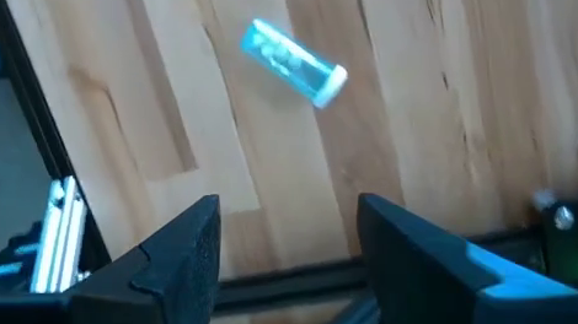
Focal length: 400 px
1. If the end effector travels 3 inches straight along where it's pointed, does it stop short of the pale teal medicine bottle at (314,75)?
yes
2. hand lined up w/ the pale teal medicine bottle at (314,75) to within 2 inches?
yes
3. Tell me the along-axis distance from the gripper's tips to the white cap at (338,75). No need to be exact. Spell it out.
six inches
